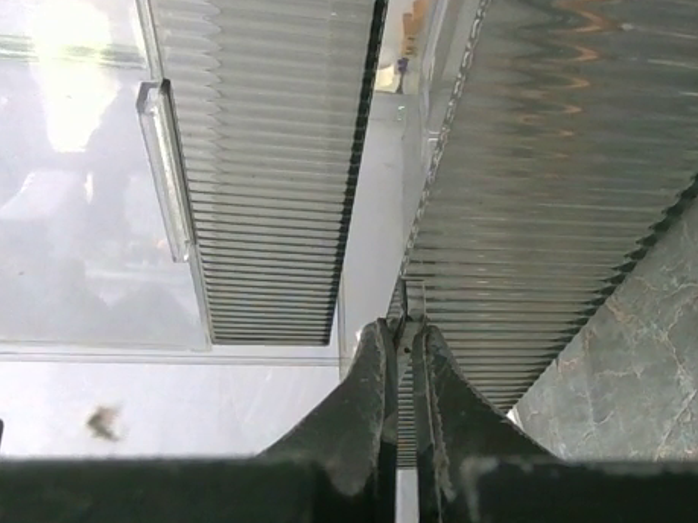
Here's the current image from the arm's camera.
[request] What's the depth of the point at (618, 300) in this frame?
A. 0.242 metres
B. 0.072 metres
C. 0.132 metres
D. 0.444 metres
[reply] A.
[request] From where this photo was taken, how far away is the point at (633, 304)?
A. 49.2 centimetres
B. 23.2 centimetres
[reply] B.
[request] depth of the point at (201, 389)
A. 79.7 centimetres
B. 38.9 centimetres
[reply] A.
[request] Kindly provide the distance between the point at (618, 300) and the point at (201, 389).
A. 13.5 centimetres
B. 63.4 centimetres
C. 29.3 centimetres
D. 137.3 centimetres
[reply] B.
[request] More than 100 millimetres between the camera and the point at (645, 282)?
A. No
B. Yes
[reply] B.
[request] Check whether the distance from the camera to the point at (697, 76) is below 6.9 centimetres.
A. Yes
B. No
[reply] B.
